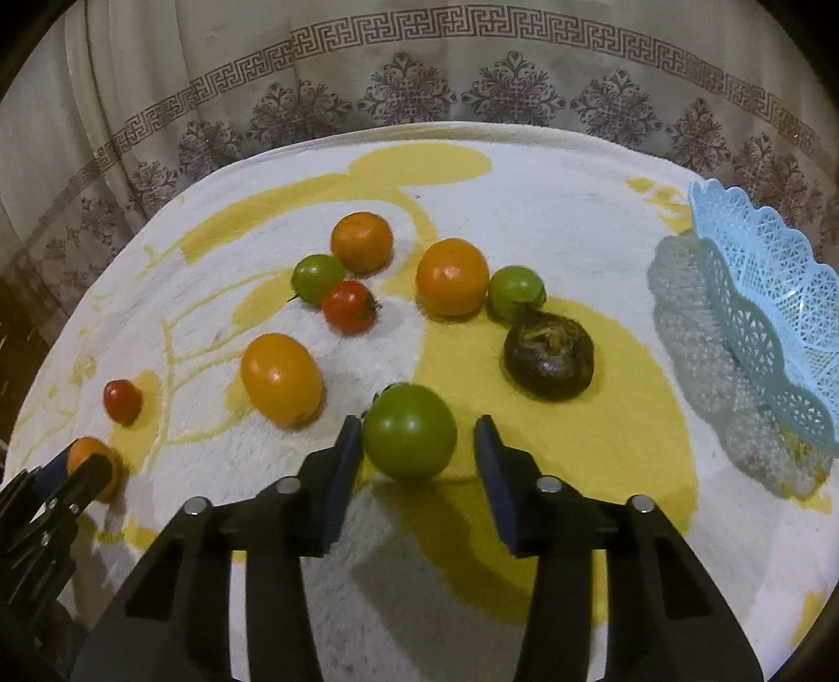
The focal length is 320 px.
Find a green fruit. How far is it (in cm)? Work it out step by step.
Pixel: (409, 432)
Edges: (409, 384), (409, 480)
Size in pixels = 480 - 384 = 96 px
Actual size ≈ 3.4 cm
Distance = focal length · actual size / size in pixels = 320 · 3.4 / 96 = 11.3 cm
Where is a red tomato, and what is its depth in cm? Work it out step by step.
Pixel: (351, 309)
Edges: (331, 288), (369, 327)
Size in pixels = √((369 - 331)² + (327 - 288)²) = 54 px
Actual size ≈ 2.7 cm
Distance = focal length · actual size / size in pixels = 320 · 2.7 / 54 = 16.0 cm
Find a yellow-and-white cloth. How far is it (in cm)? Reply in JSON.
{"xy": [418, 593], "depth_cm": 9.0}
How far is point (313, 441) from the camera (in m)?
0.132
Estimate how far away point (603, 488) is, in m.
0.101
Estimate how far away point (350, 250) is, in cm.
17.7
